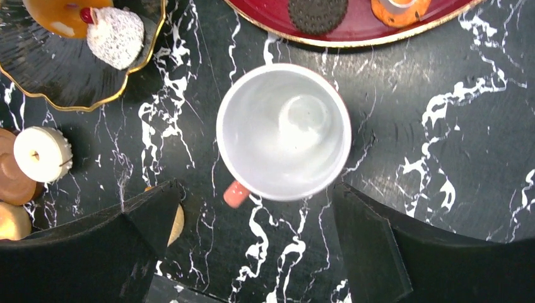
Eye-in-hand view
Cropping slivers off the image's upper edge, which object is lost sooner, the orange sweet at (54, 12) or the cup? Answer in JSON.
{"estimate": "the orange sweet"}
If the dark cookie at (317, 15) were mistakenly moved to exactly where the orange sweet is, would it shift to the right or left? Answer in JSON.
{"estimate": "left"}
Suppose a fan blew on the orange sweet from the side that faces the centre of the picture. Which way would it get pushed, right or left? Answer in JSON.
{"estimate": "left"}
